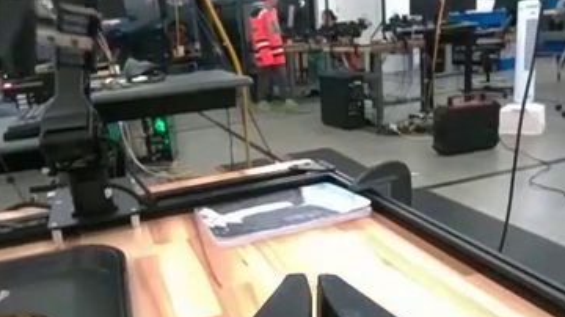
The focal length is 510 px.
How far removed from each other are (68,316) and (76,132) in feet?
0.91

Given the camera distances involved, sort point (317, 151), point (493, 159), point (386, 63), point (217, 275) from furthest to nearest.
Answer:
point (386, 63), point (317, 151), point (493, 159), point (217, 275)

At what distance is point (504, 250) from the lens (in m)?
2.33

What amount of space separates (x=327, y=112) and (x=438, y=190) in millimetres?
2200

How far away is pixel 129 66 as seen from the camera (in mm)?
1530

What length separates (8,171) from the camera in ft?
3.49

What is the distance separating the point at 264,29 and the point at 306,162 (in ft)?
14.43

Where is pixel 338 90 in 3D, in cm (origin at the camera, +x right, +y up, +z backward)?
(54.3, 66.1, -509.1)

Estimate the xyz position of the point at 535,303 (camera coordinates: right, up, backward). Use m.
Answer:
(0.220, -0.126, -0.434)

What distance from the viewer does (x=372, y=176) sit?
72.7 centimetres

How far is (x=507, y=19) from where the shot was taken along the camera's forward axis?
521.2 cm

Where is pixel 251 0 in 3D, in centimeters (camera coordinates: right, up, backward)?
(-31.6, 159.1, -530.7)

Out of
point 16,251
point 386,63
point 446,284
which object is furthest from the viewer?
point 386,63

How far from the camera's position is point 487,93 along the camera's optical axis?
4.69m

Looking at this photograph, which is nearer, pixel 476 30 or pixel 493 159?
pixel 493 159

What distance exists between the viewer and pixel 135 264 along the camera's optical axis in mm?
577

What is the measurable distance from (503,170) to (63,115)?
3402 mm

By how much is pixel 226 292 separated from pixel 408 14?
4.99 m

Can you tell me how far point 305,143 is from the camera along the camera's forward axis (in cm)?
470.6

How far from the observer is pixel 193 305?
47.9 centimetres

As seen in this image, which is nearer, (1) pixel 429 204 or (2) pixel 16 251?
(2) pixel 16 251

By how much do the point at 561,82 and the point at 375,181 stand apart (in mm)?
5646

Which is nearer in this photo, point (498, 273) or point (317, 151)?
point (498, 273)
